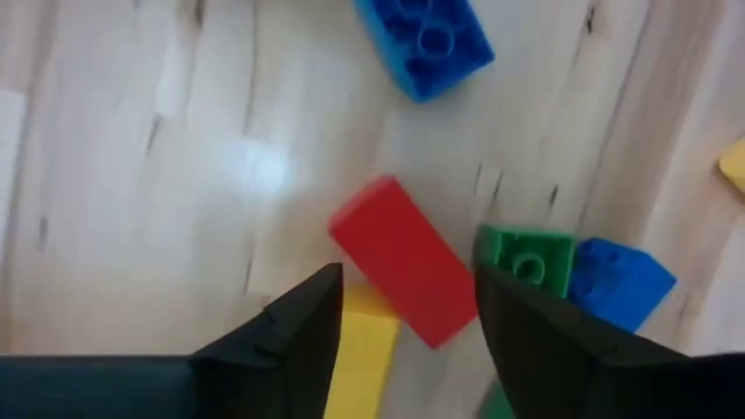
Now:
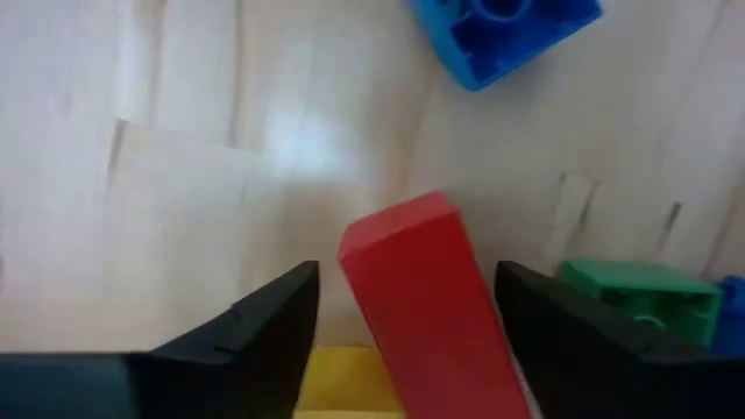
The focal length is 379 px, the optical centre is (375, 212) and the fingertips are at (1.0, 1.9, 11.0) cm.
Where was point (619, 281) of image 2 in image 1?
[515, 231]
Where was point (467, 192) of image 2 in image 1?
[416, 174]
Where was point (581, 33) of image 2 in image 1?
[484, 70]
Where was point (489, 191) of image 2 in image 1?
[431, 174]
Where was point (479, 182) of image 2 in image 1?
[423, 167]
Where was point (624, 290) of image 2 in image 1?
[517, 236]
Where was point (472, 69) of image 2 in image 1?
[417, 89]
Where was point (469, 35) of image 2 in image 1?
[415, 66]
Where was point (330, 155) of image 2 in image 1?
[319, 147]
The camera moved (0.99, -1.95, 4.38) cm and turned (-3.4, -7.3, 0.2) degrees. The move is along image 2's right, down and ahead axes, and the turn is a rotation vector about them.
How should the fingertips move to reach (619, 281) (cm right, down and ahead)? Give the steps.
Match in image 1: (515, 231)
Lens distortion: small
Without the rotation = (515, 231) rotated by (3.4, 7.3, -0.2) degrees = (573, 208)
Parallax in y = 208 - 281 = -73 px
Pixels from centre = 208 - 212 = -4 px
Depth = (focal length * move down - pixels from centre * move ahead) / parallax = (379 * (-1.95) - (-4) * 4.38) / (-73) = (-739.05 - (-17.52)) / (-73) = -721.53 / (-73) = 9.9 cm
Right of the camera = (x - centre x) * depth / focal length = (619 - 375) * 9.9 / 379 = 6.4 cm
Down from the camera = (y - centre y) * depth / focal length = (281 - 212) * 9.9 / 379 = 1.8 cm
From the fingertips = (right, down, depth) - fingertips = (6.4, 1.8, 9.9) - (1.0, 1.9, 11.0) = (5.4, -0.1, -1.1) cm
Between the fingers? no
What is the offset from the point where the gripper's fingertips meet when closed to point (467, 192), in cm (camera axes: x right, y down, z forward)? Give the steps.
Match in image 1: (416, 174)
Lens distortion: small
Without the rotation = (416, 174) rotated by (3.4, 7.3, -0.2) degrees = (466, 150)
Parallax in y = 150 - 192 = -42 px
Pixels from centre = 150 - 212 = -62 px
Depth = (focal length * move down - pixels from centre * move ahead) / parallax = (379 * (-1.95) - (-62) * 4.38) / (-42) = (-739.05 - (-271.56)) / (-42) = -467.49 / (-42) = 11.1 cm
Right of the camera = (x - centre x) * depth / focal length = (467 - 375) * 11.1 / 379 = 2.7 cm
Down from the camera = (y - centre y) * depth / focal length = (192 - 212) * 11.1 / 379 = -0.6 cm
From the fingertips = (right, down, depth) - fingertips = (2.7, -0.6, 11.1) - (1.0, 1.9, 11.0) = (1.7, -2.5, 0.1) cm
Between the fingers? no
